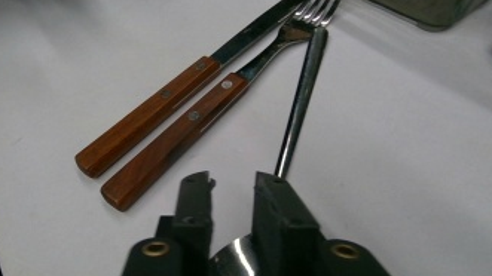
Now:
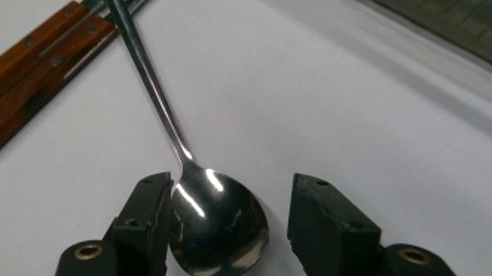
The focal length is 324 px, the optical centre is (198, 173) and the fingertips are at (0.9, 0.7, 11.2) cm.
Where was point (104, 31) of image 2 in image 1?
[238, 87]
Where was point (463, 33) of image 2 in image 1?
out of view
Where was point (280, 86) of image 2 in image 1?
[431, 154]
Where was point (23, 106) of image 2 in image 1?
[164, 157]
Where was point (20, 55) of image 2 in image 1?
[157, 107]
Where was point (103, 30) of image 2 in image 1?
[237, 86]
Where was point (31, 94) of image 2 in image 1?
[173, 146]
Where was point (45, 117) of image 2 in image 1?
[180, 170]
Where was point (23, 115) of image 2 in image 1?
[162, 166]
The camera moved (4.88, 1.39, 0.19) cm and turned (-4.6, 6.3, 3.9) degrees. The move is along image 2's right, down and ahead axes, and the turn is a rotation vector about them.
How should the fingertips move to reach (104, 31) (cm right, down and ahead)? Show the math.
Same point in image 1: (238, 87)
Lens distortion: small
With the camera's turn undone = (238, 87) rotated by (4.6, -6.3, -3.9) degrees = (196, 58)
Disparity in x = 196 - 104 = 92 px
Pixels from centre = 196 - 198 = -2 px
Depth = (focal length * move right - pixels from centre * move ahead) / disparity = (324 * 4.88 - (-2) * 0.19) / 92 = (1581.12 - (-0.38)) / 92 = 1581.5 / 92 = 17.2 cm
Right of the camera = (x - centre x) * depth / focal length = (104 - 198) * 17.2 / 324 = -5.0 cm
Down from the camera = (y - centre y) * depth / focal length = (31 - 173) * 17.2 / 324 = -7.5 cm
Offset = (right, down, depth) - fingertips = (-5.0, -7.5, 17.2) - (0.9, 0.7, 11.2) = (-5.9, -8.2, 6.0) cm
Is that point where the fingertips would close? no
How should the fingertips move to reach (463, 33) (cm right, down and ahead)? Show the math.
Same point in image 1: out of view, so can't triangulate
Depth by eye: about 14.3 cm
Right of the camera: about 11.8 cm
Down from the camera: about -6.3 cm
Offset = (right, down, depth) - fingertips = (11.8, -6.3, 14.3) - (0.9, 0.7, 11.2) = (10.9, -7.0, 3.1) cm
Is that point where the fingertips would close? no
